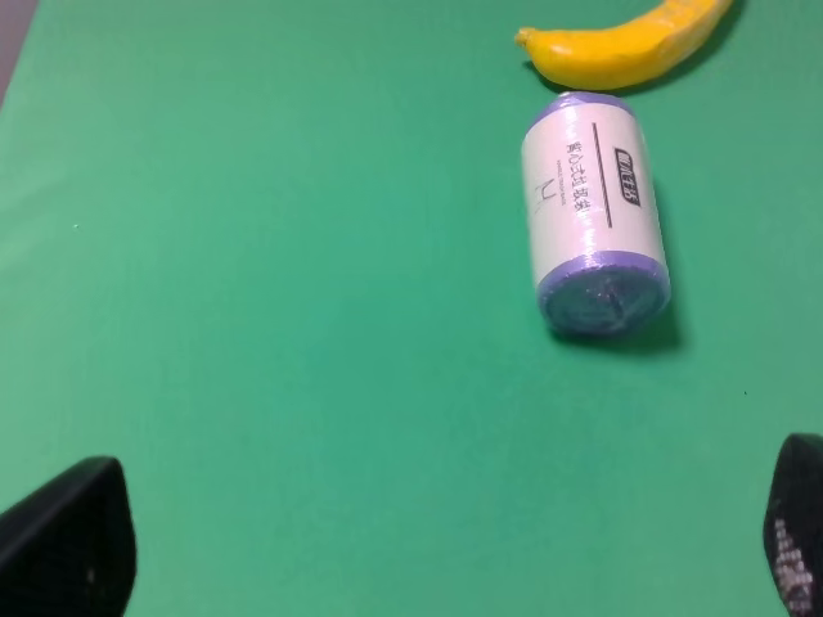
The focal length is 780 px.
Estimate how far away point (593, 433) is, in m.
0.378
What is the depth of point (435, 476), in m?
0.370
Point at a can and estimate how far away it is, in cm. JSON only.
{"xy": [594, 219], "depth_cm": 36.7}
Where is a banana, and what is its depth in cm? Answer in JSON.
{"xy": [629, 36], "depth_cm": 47.9}
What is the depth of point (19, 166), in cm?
48.3
